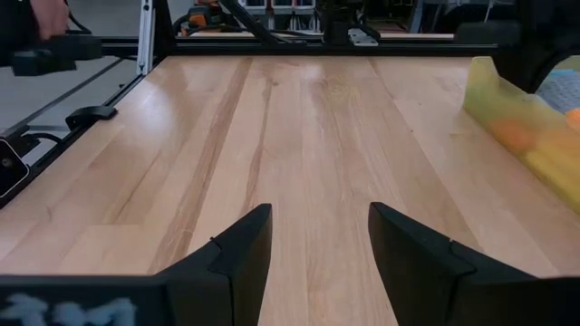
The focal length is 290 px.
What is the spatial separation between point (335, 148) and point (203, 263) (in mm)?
293

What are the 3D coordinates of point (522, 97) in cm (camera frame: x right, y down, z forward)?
(25.1, -7.4, 31.7)

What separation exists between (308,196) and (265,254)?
0.629 feet

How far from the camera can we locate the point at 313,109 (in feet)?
1.376

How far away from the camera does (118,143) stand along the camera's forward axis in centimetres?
34.9

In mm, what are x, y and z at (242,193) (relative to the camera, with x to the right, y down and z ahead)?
(-47, 27, 283)

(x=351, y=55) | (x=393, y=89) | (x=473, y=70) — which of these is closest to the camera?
(x=473, y=70)

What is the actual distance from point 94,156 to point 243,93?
0.725ft

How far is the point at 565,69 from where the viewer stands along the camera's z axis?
383mm

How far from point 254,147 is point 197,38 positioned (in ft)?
1.317

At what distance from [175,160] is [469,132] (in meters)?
0.359

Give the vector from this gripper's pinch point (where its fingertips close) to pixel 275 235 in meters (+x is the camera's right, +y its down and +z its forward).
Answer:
(-0.023, 0.040, 0.134)

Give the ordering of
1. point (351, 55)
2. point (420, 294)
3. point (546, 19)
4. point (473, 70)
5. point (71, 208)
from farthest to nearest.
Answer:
point (351, 55) > point (473, 70) > point (546, 19) > point (71, 208) > point (420, 294)

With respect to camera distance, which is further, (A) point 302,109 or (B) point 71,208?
(A) point 302,109

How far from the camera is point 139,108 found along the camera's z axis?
420mm

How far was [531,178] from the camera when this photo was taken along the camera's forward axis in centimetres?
30.1

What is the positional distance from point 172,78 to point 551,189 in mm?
541

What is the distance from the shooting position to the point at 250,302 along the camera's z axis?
7.3 cm

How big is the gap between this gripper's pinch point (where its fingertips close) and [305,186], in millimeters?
182

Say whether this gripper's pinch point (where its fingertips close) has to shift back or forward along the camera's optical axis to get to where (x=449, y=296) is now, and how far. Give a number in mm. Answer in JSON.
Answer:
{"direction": "back", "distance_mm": 49}

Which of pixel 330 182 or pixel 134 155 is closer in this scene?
pixel 330 182

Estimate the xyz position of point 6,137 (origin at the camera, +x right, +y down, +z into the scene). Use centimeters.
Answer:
(-26.8, -2.7, 27.5)

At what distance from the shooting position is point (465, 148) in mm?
342

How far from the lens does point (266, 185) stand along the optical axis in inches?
11.51

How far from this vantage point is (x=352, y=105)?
43.0 centimetres

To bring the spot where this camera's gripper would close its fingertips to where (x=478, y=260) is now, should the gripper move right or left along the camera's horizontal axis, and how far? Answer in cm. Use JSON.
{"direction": "right", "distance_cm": 3.0}

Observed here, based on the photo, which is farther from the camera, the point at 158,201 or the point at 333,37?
the point at 333,37
